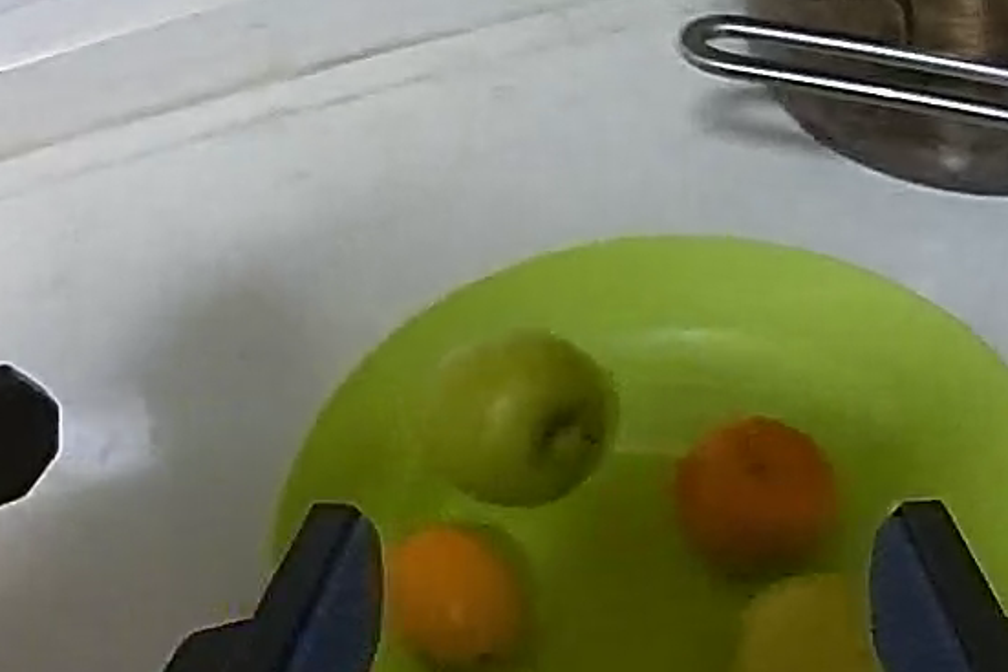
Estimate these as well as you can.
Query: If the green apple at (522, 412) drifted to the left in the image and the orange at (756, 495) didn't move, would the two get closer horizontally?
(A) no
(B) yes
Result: (A)
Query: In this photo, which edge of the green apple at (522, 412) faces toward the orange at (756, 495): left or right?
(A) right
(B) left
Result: (A)
